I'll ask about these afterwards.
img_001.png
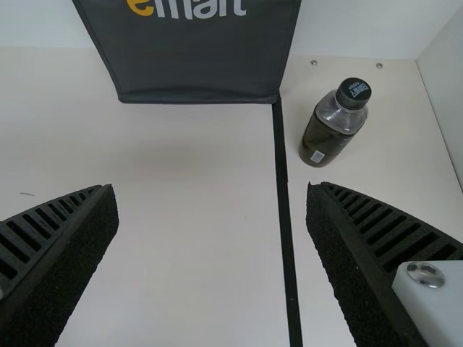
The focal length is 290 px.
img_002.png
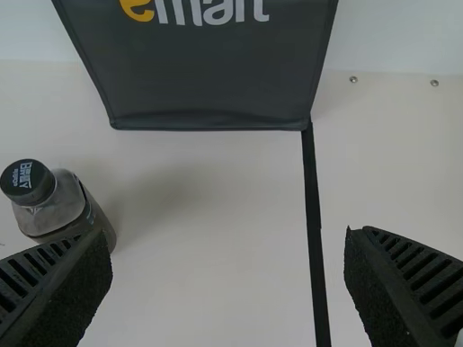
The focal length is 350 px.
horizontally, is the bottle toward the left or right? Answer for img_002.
left
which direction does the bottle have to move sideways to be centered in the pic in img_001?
left
